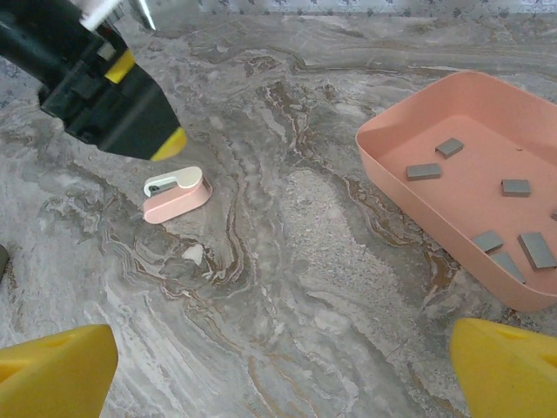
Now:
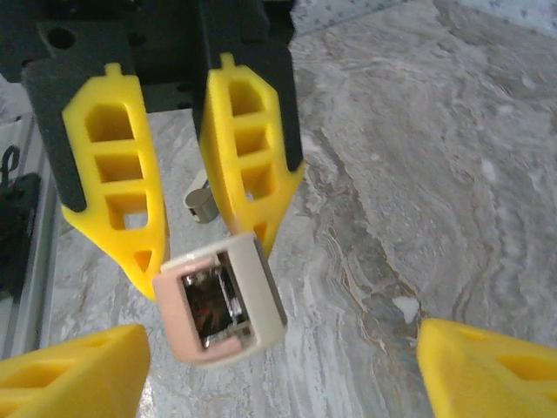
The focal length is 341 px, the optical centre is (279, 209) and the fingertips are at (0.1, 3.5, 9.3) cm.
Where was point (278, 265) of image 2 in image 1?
[77, 293]
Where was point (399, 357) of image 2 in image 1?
[202, 293]
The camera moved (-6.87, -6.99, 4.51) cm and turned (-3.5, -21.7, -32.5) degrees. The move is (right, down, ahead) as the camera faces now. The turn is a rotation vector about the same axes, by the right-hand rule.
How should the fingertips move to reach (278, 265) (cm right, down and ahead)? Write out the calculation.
Same point in image 1: (77, 293)
Lens distortion: small
With the camera's turn undone = (77, 293) rotated by (3.5, 21.7, 32.5) degrees = (215, 191)
Disparity in y = 191 − 265 = -74 px
Pixels from centre = 191 − 209 = -18 px
Depth = (focal length × move down − pixels from centre × move ahead) ÷ disparity = (341 × (-6.99) − (-18) × 4.51) ÷ (-74) = (-2383.59 − (-81.18)) ÷ (-74) = -2302.41 ÷ (-74) = 31.1 cm
Right of the camera = (x − centre x) × depth ÷ focal length = (278 − 279) × 31.1 ÷ 341 = -0.1 cm
Down from the camera = (y − centre y) × depth ÷ focal length = (265 − 209) × 31.1 ÷ 341 = 5.1 cm
Offset = (right, down, depth) − fingertips = (-0.1, 5.1, 31.1) − (0.1, 3.5, 9.3) = (-0.2, 1.6, 21.8) cm
Between the fingers? no
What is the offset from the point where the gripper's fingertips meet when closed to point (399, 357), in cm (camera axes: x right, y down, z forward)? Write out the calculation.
Same point in image 1: (202, 293)
Lens distortion: small
With the camera's turn undone = (202, 293) rotated by (3.5, 21.7, 32.5) degrees = (300, 253)
Disparity in y = 253 − 357 = -104 px
Pixels from centre = 253 − 209 = 44 px
Depth = (focal length × move down − pixels from centre × move ahead) ÷ disparity = (341 × (-6.99) − 44 × 4.51) ÷ (-104) = (-2383.59 − 198.44) ÷ (-104) = -2582.03 ÷ (-104) = 24.8 cm
Right of the camera ≈ 8.8 cm
Down from the camera ≈ 10.9 cm
Offset = (right, down, depth) − fingertips = (8.8, 10.9, 24.8) − (0.1, 3.5, 9.3) = (8.7, 7.4, 15.5) cm
Between the fingers? no
